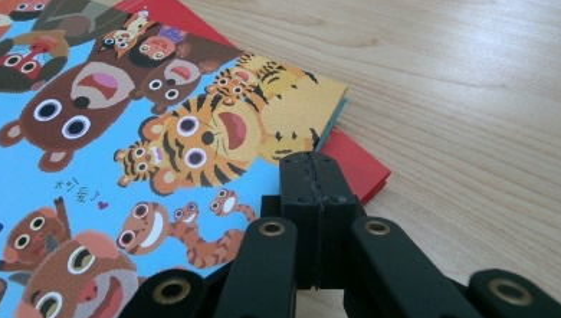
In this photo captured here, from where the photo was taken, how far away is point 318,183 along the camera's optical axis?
0.08 m

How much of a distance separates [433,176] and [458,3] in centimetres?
11.7

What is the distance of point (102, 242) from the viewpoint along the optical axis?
0.332ft

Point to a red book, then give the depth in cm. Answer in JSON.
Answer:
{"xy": [357, 166], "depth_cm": 12.1}

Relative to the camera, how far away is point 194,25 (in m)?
0.17

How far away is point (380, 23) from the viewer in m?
0.18

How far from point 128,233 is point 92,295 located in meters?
0.02

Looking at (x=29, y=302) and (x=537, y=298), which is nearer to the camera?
(x=537, y=298)

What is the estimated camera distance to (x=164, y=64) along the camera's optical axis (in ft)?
0.46

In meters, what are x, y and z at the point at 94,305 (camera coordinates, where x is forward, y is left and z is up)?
(0.092, 0.055, -0.044)

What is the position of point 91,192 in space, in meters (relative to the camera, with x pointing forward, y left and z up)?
(0.110, 0.067, -0.012)

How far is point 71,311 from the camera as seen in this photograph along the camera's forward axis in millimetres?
92

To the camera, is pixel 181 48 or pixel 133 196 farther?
pixel 181 48

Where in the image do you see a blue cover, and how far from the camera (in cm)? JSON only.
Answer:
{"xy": [121, 131], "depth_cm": 12.3}

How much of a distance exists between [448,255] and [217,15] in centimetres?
17.4

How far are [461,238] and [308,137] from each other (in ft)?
0.23

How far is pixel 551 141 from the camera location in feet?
0.44

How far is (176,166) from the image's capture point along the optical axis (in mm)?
113

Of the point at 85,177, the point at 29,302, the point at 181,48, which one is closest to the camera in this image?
the point at 29,302
